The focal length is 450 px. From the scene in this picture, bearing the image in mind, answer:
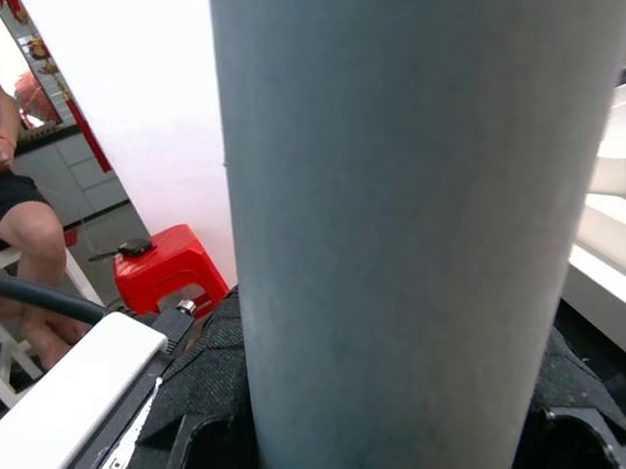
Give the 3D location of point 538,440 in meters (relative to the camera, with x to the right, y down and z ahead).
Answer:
(0.031, 0.029, 0.061)

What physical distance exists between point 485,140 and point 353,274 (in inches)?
0.80

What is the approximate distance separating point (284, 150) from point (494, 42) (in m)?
0.02

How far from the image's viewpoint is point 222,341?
0.07m

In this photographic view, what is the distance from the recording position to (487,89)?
43 mm

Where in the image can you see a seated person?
[12, 217]

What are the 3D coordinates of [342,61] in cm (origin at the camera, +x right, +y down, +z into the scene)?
(0.3, -1.7, 4.3)

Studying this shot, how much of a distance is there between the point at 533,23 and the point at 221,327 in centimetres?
6.1

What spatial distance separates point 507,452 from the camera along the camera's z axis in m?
0.06

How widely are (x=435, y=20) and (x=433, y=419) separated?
4.4 centimetres

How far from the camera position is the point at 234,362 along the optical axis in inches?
2.65

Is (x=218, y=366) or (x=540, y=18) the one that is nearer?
(x=540, y=18)

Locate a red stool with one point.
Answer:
(168, 265)

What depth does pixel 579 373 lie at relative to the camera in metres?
0.07

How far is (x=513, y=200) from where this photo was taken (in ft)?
0.15

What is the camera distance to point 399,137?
45mm

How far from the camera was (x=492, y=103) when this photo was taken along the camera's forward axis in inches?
1.70

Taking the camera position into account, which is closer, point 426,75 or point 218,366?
point 426,75
